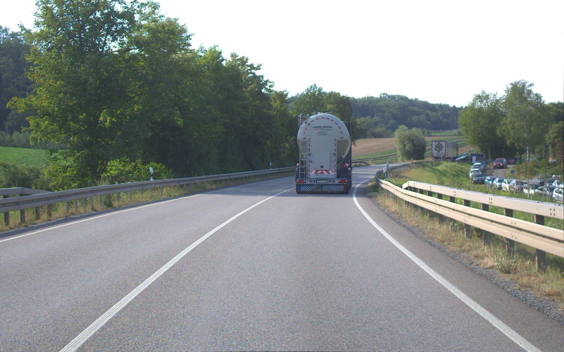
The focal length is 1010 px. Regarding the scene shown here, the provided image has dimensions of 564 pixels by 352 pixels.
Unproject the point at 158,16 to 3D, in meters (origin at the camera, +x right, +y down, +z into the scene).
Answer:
(-7.05, -8.96, 58.22)

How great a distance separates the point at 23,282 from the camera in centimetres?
1215

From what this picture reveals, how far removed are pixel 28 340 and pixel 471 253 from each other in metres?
9.94

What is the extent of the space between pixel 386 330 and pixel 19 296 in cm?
426

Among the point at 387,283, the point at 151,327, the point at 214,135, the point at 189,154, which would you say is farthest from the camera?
the point at 214,135

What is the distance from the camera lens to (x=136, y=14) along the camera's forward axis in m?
56.3

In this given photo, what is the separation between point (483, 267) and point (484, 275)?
1.09 m

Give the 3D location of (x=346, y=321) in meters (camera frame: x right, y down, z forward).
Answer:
(0.61, 1.38, 9.32)

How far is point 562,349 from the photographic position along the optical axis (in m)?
8.03

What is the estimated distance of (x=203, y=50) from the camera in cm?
6695

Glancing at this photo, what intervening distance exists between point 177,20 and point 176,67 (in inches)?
407

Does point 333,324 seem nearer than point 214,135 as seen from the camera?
Yes

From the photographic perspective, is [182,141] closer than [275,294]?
No

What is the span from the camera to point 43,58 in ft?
185

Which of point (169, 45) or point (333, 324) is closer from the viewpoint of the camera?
point (333, 324)

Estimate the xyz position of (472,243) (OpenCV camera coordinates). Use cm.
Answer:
(341, 125, 1781)

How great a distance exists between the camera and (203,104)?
63795 millimetres

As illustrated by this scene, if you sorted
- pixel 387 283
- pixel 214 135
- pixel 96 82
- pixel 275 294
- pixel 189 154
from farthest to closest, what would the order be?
pixel 214 135 → pixel 189 154 → pixel 96 82 → pixel 387 283 → pixel 275 294

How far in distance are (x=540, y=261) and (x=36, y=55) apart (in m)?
47.6

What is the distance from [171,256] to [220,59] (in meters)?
60.9

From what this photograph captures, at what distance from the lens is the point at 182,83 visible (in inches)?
2379

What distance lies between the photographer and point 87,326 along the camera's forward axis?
890cm

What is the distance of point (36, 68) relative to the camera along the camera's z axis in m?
57.0
